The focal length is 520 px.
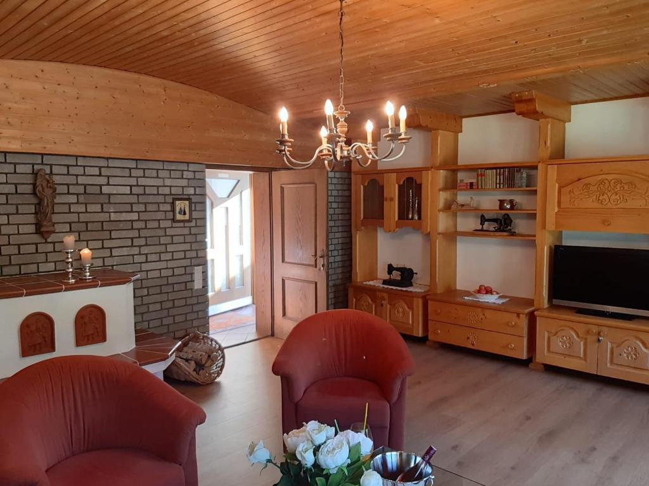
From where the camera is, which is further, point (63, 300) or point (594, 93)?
point (594, 93)

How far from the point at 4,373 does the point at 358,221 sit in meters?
3.66

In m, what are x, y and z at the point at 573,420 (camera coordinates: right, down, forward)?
(1.72, 1.23, 3.56)

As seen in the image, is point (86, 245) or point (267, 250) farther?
point (267, 250)

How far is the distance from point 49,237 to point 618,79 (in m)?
4.52

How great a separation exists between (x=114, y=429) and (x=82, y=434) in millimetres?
131

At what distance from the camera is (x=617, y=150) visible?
14.5 feet

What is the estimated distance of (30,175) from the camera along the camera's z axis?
400 cm

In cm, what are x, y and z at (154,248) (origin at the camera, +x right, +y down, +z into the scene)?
(-157, 5, 477)

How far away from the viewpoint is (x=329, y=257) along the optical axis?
18.6 ft

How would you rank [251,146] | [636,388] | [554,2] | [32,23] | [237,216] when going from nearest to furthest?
[554,2] < [32,23] < [636,388] < [251,146] < [237,216]

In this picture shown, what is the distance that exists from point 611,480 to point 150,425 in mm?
2445

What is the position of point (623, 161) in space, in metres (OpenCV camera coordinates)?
(2.35, -0.64, 4.05)

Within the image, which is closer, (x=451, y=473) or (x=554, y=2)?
(x=451, y=473)

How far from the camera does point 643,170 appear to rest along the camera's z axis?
13.0 ft

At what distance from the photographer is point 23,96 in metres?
3.86

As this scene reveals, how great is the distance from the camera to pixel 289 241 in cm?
569

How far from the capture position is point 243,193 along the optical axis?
294 inches

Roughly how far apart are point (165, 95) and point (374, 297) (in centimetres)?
294

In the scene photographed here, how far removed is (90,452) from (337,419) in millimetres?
1218

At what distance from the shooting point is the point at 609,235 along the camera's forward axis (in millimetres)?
4457

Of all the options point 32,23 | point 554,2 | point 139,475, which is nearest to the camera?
point 139,475

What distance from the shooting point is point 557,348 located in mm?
4410
